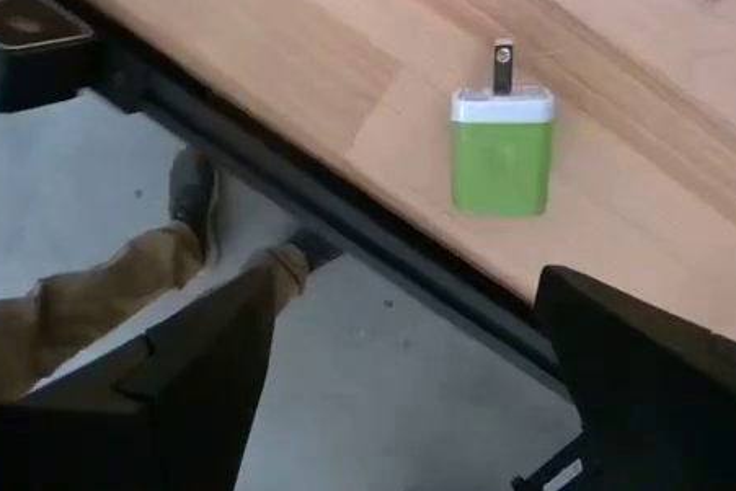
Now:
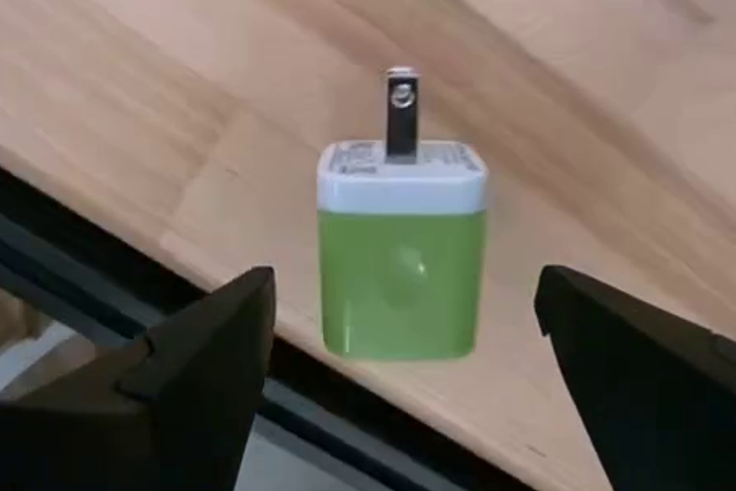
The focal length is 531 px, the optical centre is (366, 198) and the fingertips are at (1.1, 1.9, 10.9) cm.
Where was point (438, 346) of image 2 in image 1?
[522, 207]
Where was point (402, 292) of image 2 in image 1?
[499, 170]
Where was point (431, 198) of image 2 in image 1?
[520, 113]
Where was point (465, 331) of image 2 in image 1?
[540, 199]
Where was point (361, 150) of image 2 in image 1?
[477, 91]
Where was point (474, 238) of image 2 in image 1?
[545, 137]
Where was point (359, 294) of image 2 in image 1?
[472, 171]
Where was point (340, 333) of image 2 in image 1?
[460, 195]
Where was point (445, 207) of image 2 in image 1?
[529, 118]
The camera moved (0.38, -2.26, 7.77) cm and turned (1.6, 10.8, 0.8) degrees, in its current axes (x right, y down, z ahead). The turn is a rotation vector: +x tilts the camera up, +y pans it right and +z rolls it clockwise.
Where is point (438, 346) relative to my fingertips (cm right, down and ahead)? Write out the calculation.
Match in image 1: (522, 207)
Lens distortion: small
Corrected for the turn = (522, 207) rotated by (-1.6, -10.8, -0.8) degrees = (418, 220)
Shift in y = 220 - 346 = -126 px
Pixels from centre = 220 - 198 = 22 px
Depth = (focal length * move down - pixels from centre * move ahead) / shift = (531 * (-2.26) - 22 * 7.77) / (-126) = (-1200.06 - 170.94) / (-126) = -1371 / (-126) = 10.9 cm
Right of the camera = (x - centre x) * depth / focal length = (438 - 366) * 10.9 / 531 = 1.5 cm
Down from the camera = (y - centre y) * depth / focal length = (346 - 198) * 10.9 / 531 = 3.0 cm
Offset = (right, down, depth) - fingertips = (1.5, 3.0, 10.9) - (1.1, 1.9, 10.9) = (0.4, 1.1, 0.0) cm
If I closed now, would that point be between the fingertips? maybe
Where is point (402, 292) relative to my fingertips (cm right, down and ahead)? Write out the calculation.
Match in image 1: (499, 170)
Lens distortion: small
Corrected for the turn = (499, 170) rotated by (-1.6, -10.8, -0.8) degrees = (396, 184)
Shift in y = 184 - 292 = -108 px
Pixels from centre = 184 - 198 = -14 px
Depth = (focal length * move down - pixels from centre * move ahead) / shift = (531 * (-2.26) - (-14) * 7.77) / (-108) = (-1200.06 - (-108.78)) / (-108) = -1091.28 / (-108) = 10.1 cm
Right of the camera = (x - centre x) * depth / focal length = (402 - 366) * 10.1 / 531 = 0.7 cm
Down from the camera = (y - centre y) * depth / focal length = (292 - 198) * 10.1 / 531 = 1.8 cm
Offset = (right, down, depth) - fingertips = (0.7, 1.8, 10.1) - (1.1, 1.9, 10.9) = (-0.4, -0.1, -0.8) cm
If I closed now, would that point be between the fingertips? yes
